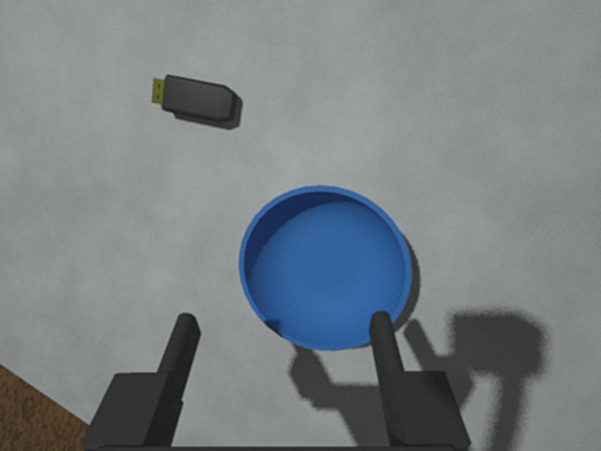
the plug at x=194, y=98 z-depth - 17.8 centimeters
the bowl at x=323, y=267 distance to camera - 18.9 centimeters
sensor-to-surface at x=438, y=229 distance - 17.6 centimeters
front-most of the surface at x=69, y=316, the surface at x=548, y=300 - The surface at x=548, y=300
